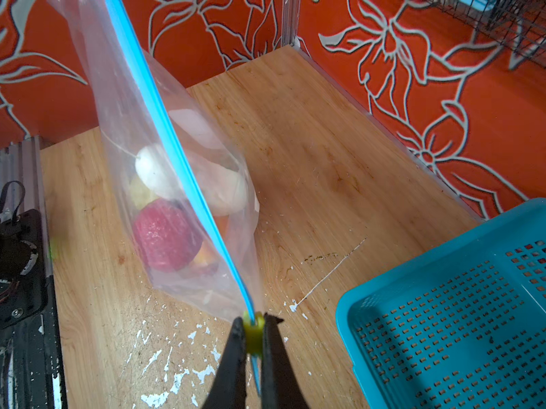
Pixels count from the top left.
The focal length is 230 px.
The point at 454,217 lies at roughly 0.451m from the camera.
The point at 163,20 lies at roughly 0.503m from the camera.
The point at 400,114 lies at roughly 0.519m from the camera.
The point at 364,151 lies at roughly 0.512m from the camera.
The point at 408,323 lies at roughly 0.371m from the camera.
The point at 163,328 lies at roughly 0.358m from the camera.
